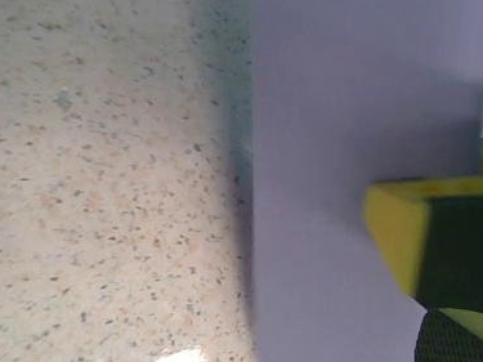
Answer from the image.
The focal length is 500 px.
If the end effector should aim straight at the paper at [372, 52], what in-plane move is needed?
right by 7.2 centimeters and up by 2.0 centimeters
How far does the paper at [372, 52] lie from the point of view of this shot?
18.4 centimeters
